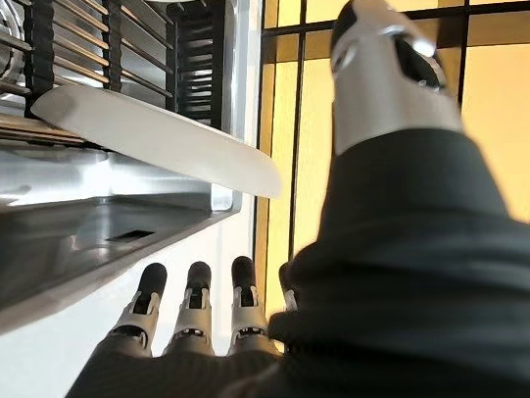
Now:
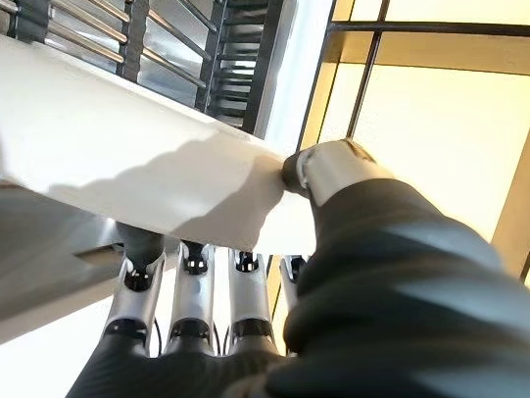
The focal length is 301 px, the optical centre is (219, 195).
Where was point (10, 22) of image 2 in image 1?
[25, 57]
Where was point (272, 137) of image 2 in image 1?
[236, 130]
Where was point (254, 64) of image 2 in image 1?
[209, 72]
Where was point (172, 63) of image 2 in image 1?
[144, 78]
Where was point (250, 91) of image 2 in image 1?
[211, 95]
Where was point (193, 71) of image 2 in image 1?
[160, 83]
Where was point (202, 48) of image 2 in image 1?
[163, 64]
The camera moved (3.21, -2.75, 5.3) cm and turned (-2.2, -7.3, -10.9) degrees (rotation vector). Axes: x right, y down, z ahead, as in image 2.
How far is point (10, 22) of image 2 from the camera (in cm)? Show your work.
In image 1: (25, 57)
Lens distortion: small
Corrected for the turn = (25, 57) rotated by (2.2, 7.3, 10.9) degrees = (100, 23)
Disparity in x = 100 - 10 = 90 px
Pixels from centre = 100 - 219 = -119 px
Depth = (focal length * move right - pixels from centre * move ahead) / disparity = (301 * 3.21 - (-119) * 5.3) / 90 = (966.21 - (-630.7)) / 90 = 1596.91 / 90 = 17.7 cm
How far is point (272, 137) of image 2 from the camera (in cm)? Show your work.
In image 1: (236, 130)
Lens distortion: small
Corrected for the turn = (236, 130) rotated by (2.2, 7.3, 10.9) degrees = (289, 125)
Disparity in x = 289 - 272 = 17 px
Pixels from centre = 289 - 219 = 70 px
Depth = (focal length * move right - pixels from centre * move ahead) / disparity = (301 * 3.21 - 70 * 5.3) / 17 = (966.21 - 371) / 17 = 595.21 / 17 = 35.0 cm
